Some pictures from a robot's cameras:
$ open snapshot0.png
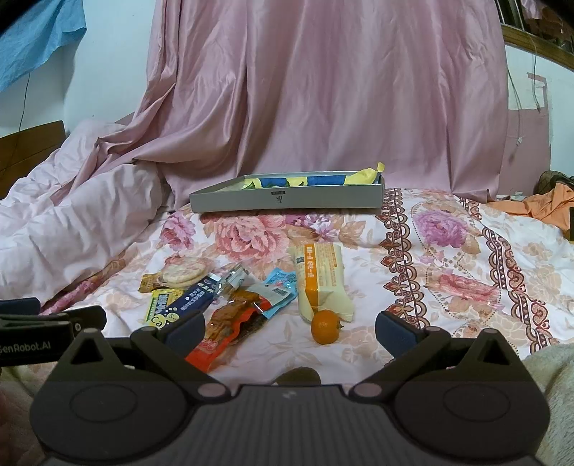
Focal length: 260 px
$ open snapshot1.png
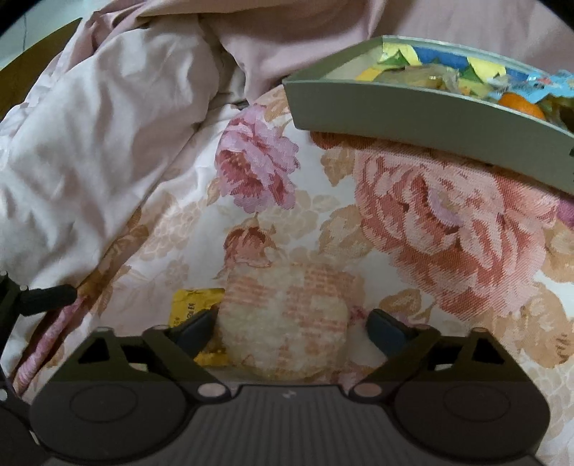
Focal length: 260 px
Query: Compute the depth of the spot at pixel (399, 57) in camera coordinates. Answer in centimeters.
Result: 25.4 cm.
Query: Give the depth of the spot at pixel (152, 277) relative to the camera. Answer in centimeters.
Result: 21.6 cm.
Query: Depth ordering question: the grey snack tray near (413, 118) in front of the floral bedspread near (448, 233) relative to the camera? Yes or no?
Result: Yes.
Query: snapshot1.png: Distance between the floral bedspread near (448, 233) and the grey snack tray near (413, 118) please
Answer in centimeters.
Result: 7.9 cm.
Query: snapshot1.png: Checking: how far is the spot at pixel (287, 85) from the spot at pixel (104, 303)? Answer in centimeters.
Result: 23.0 cm.
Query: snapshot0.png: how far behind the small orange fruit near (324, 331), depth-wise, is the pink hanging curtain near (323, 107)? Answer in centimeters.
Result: 37.7 cm.
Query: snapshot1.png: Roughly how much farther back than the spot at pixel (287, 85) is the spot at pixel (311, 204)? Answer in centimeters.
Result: 6.5 cm.
